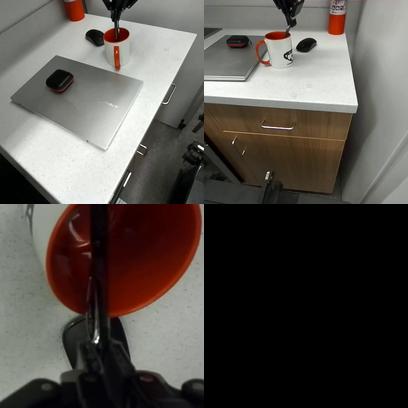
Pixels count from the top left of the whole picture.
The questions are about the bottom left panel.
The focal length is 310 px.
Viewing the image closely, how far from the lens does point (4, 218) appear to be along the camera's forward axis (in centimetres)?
23.0

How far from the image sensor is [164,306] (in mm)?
337

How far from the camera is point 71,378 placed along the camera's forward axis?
0.14m

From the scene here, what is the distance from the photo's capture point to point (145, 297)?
19.2cm

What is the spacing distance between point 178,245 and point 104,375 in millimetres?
84

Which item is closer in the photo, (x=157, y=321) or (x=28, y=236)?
(x=28, y=236)

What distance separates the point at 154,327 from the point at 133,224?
0.535 ft

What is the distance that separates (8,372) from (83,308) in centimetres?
17.8

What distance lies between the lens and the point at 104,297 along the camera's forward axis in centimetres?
17.8

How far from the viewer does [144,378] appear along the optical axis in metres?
0.13

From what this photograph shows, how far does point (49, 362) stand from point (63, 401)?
0.22m

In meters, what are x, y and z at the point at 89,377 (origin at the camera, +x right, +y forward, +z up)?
(-0.005, 0.128, -0.029)

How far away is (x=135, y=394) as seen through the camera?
12.3cm

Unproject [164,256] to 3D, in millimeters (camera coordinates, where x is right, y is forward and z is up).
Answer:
(34, 189, 27)

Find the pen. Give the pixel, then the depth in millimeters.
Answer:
(99,252), 178 millimeters

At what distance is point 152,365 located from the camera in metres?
0.39

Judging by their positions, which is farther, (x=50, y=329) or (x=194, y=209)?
(x=50, y=329)

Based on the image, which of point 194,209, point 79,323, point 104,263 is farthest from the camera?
point 79,323
